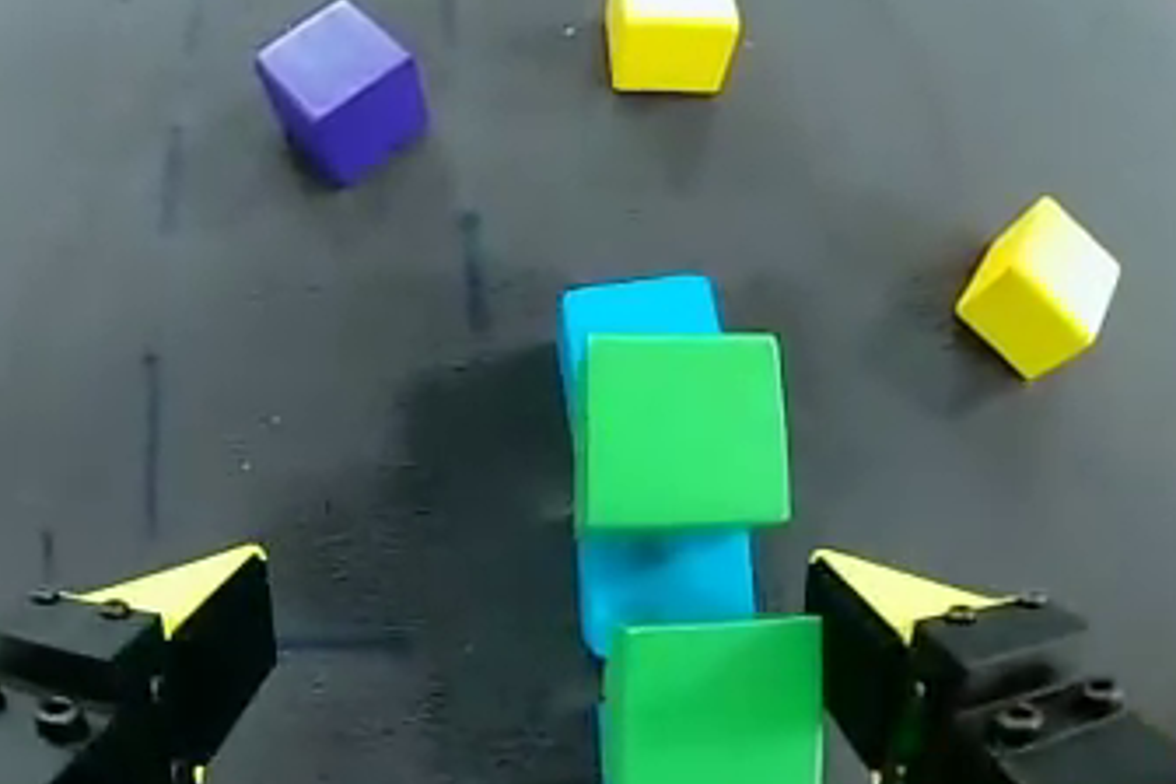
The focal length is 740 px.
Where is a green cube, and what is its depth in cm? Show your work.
Location: (684, 432)
Opposite edges: (679, 338), (685, 527)
Apparent size = sqrt((685 - 679)^2 + (527 - 338)^2) = 189 px
True size: about 2.9 cm
Distance = focal length * true size / apparent size = 740 * 2.9 / 189 = 11.4 cm
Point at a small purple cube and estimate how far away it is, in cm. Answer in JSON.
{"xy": [341, 82], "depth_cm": 16.5}
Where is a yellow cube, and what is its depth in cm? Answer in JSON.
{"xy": [1041, 292], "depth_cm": 14.8}
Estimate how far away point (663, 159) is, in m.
0.19
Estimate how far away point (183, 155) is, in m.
0.19
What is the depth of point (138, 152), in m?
0.19
